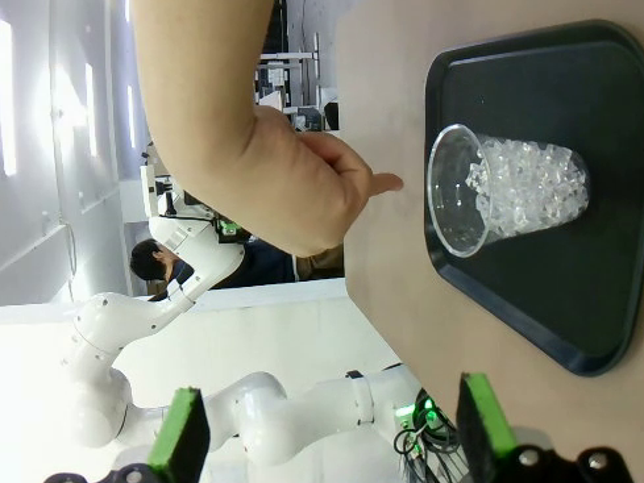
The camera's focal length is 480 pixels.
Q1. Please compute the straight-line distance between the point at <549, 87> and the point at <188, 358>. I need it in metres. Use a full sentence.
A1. The vector from the point at <549, 87> to the point at <188, 358> has a length of 1.043 metres.

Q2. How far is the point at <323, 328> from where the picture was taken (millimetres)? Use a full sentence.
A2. Seen from the camera, the point at <323, 328> lies at a depth of 1238 millimetres.

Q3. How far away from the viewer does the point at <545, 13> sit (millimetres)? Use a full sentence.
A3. In camera coordinates, the point at <545, 13> has a depth of 370 millimetres.

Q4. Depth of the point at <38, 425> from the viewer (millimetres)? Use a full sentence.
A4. The camera sees the point at <38, 425> at a depth of 1059 millimetres.

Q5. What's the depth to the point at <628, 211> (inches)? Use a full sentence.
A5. The z-distance from the camera to the point at <628, 211> is 12.1 inches.

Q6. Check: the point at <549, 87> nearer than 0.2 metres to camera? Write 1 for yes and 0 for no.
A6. 0

